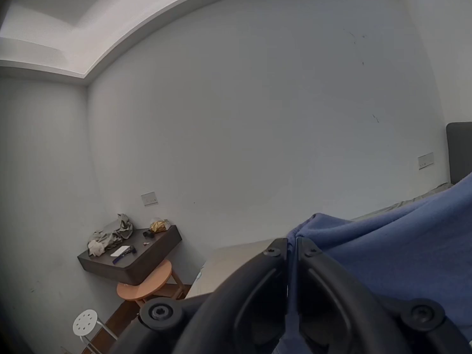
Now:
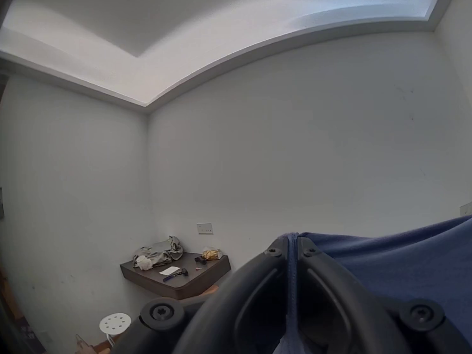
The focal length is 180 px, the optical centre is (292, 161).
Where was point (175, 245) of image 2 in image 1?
[124, 222]
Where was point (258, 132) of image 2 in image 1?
[194, 82]
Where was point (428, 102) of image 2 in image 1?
[382, 48]
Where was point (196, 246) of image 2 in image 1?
[143, 221]
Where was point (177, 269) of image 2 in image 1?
[126, 247]
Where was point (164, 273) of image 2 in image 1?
[114, 254]
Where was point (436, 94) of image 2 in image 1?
[392, 41]
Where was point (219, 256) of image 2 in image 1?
[167, 227]
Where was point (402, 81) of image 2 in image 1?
[353, 26]
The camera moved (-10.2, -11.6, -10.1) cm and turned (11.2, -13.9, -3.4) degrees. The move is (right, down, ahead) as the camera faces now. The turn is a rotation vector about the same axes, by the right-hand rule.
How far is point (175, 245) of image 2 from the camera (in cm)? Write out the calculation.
Match in image 1: (124, 222)
Lens distortion: too large to triangulate
Estimated depth: about 129.7 cm
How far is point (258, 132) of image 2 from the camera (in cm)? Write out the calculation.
Match in image 1: (194, 82)
Lens distortion: too large to triangulate
Estimated depth: about 134.7 cm
